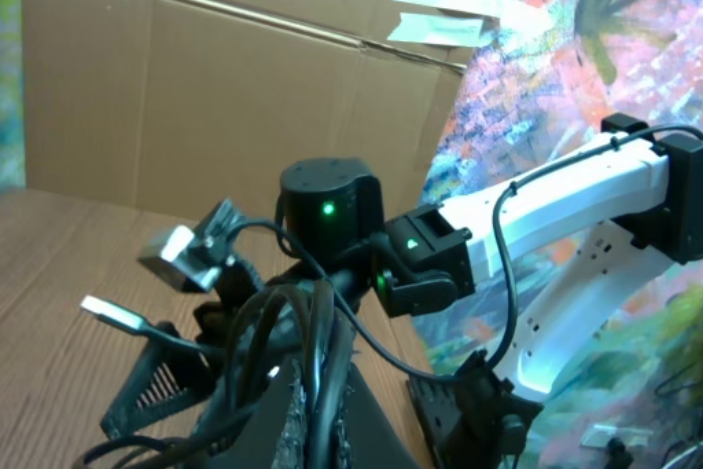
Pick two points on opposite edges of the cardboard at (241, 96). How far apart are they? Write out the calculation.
Actual size ≈ 82.6 cm
Edges: (26, 96), (455, 96)
Size in pixels = 455 - 26 = 429 px
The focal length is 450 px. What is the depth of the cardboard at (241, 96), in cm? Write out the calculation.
Depth = focal length · actual size / size in pixels = 450 · 82.6 / 429 = 86.6 cm
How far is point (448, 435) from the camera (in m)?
0.08
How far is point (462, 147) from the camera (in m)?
0.98
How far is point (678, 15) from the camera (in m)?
0.90
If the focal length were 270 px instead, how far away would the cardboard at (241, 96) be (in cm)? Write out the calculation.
Depth = focal length · actual size / size in pixels = 270 · 82.6 / 429 = 52.0 cm
